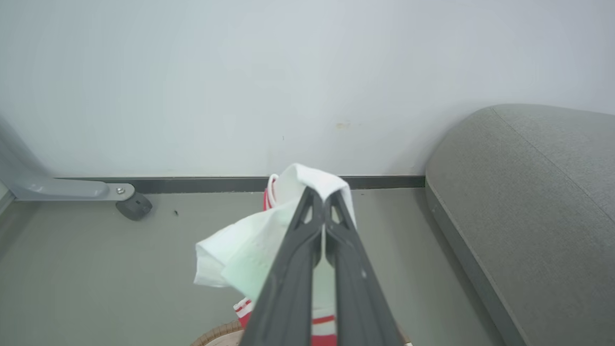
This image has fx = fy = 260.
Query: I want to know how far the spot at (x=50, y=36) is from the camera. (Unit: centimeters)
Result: about 37.6 centimeters
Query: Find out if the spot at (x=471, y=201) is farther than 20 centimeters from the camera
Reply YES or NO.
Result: YES
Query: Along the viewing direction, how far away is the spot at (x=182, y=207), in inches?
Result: about 23.3 inches
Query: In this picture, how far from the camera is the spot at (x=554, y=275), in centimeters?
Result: about 35.2 centimeters
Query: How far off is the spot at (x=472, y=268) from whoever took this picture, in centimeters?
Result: about 50.0 centimeters
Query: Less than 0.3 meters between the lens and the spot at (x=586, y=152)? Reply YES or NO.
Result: NO
